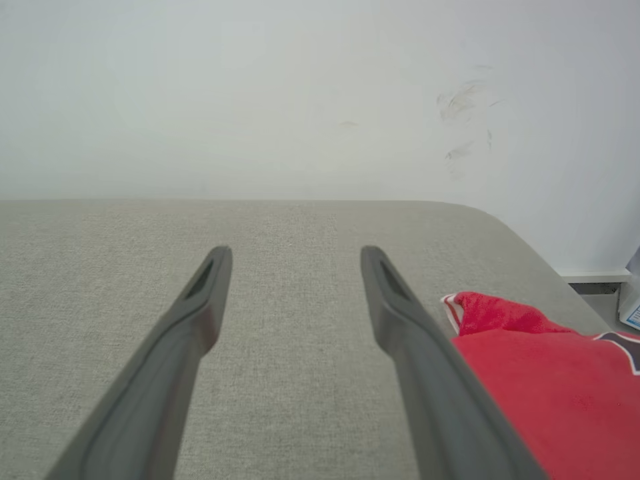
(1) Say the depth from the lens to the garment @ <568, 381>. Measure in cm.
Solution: Roughly 20.4 cm from the viewpoint.
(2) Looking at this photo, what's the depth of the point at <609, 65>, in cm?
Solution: It's roughly 55.2 cm from the lens.
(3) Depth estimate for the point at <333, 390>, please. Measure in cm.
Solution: The depth is 22.5 cm.
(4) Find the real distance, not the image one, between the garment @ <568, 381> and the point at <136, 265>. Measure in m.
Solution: approx 0.356 m
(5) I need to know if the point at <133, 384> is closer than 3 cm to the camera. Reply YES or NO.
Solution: NO
